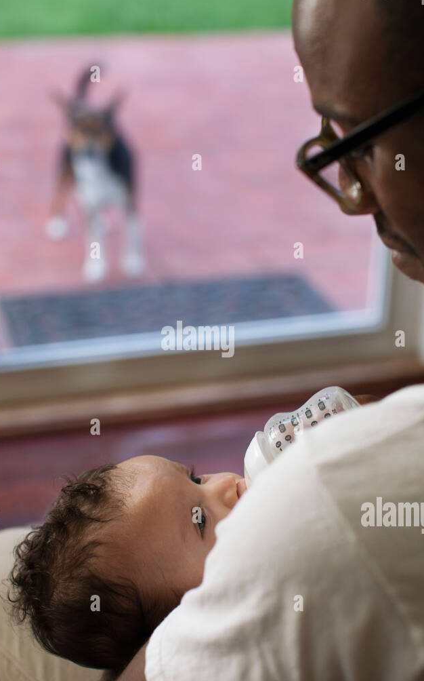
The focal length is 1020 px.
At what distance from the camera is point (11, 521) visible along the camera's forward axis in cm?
217

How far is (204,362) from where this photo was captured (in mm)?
2648

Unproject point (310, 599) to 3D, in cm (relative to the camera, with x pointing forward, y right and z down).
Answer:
(65, 6, 17)

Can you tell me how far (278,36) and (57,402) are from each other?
1.05 meters

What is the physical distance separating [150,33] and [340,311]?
0.90m

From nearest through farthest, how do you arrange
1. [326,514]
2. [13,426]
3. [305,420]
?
[326,514], [305,420], [13,426]

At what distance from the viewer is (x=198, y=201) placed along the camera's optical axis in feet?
8.43

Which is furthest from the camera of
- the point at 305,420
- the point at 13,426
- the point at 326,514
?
the point at 13,426

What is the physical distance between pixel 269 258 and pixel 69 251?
53 centimetres

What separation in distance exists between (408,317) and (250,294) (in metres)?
0.45

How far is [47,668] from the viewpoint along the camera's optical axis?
45.4 inches

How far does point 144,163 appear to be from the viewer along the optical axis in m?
2.50

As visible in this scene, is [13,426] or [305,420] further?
[13,426]

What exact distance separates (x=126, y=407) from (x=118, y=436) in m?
0.09

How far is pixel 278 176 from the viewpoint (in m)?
2.62

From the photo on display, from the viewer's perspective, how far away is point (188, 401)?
102 inches

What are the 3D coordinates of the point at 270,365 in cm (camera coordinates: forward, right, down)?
(271, 16, 7)

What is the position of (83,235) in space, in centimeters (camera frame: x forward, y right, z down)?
(253, -32, -26)

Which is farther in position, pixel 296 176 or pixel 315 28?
pixel 296 176

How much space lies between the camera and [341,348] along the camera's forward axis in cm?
277

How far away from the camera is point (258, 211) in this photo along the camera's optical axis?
2.63 metres

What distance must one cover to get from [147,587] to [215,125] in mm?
1722

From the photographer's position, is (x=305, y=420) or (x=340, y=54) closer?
(x=340, y=54)
